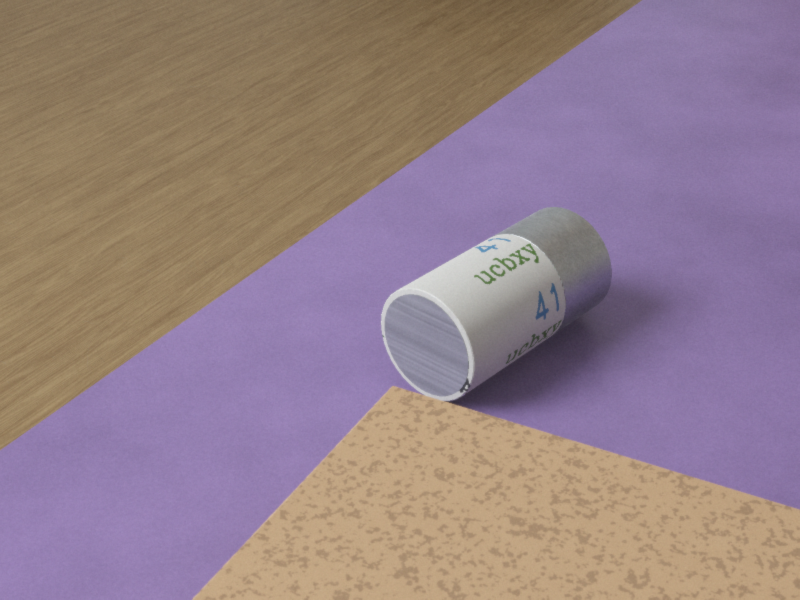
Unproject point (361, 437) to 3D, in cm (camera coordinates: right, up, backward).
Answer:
(-0.7, -2.4, -22.5)

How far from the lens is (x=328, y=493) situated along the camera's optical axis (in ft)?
0.69

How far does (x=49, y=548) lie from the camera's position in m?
0.23

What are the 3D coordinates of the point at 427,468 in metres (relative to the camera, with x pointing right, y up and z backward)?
(0.005, -0.029, -0.217)

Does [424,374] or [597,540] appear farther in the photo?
[424,374]

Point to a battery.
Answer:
(495,302)

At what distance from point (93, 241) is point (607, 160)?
1.50 m

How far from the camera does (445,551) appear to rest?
20.0cm

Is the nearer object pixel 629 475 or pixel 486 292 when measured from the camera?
pixel 629 475

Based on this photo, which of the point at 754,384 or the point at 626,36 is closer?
the point at 754,384

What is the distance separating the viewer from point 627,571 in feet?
0.64

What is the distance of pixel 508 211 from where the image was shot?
1.146 feet

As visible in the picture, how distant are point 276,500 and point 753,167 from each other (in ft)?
0.64

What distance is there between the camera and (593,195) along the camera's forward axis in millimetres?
357

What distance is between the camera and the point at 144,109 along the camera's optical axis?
219.4 cm

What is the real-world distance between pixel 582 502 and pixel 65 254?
1.63m

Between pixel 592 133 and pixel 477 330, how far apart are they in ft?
0.50

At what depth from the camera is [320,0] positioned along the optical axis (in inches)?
106.03
